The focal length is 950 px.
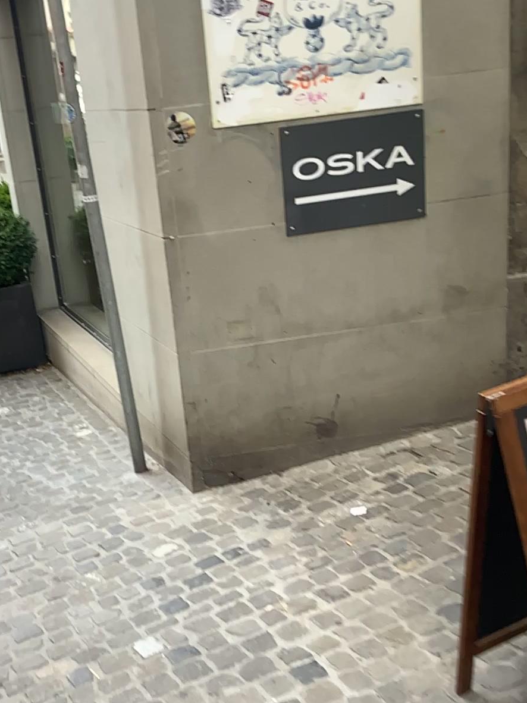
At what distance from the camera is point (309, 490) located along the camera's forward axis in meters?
3.75

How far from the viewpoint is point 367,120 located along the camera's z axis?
3.70 metres

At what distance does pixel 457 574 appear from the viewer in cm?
298

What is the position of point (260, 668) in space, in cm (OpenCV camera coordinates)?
(-1, 88, 261)

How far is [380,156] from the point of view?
3.74 metres

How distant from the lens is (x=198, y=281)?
3.73 metres

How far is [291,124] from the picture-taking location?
3.64 meters

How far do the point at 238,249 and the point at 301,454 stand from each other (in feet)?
2.98

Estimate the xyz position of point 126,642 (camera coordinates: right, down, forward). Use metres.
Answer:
(-0.42, 0.89, 2.84)

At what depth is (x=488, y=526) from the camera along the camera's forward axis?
7.23ft

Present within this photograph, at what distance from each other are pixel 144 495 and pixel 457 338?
145 centimetres

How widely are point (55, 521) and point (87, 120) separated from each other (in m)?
1.77

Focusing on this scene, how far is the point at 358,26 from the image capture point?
359 cm

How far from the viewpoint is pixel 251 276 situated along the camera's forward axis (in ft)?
12.3

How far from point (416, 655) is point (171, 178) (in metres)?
1.95

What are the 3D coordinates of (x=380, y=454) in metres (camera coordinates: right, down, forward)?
(0.49, 0.43, 3.96)
